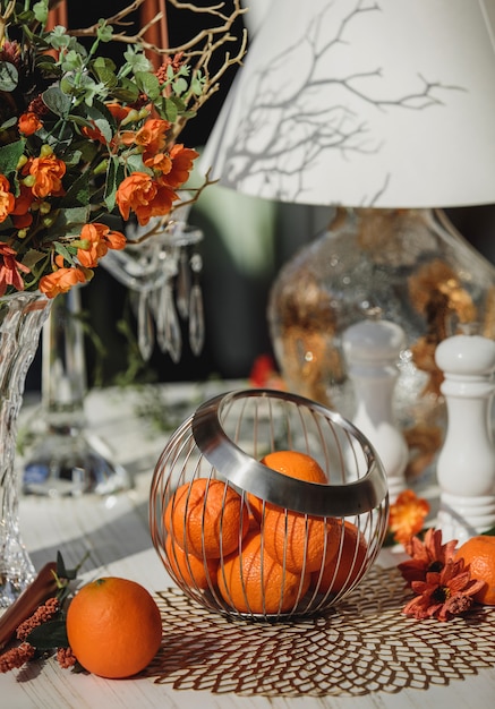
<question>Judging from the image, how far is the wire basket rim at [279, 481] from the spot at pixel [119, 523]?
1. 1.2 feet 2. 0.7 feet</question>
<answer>1</answer>
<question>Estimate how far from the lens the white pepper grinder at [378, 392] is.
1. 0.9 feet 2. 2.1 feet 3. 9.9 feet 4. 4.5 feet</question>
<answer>4</answer>
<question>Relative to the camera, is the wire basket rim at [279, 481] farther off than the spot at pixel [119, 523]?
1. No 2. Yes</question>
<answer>1</answer>
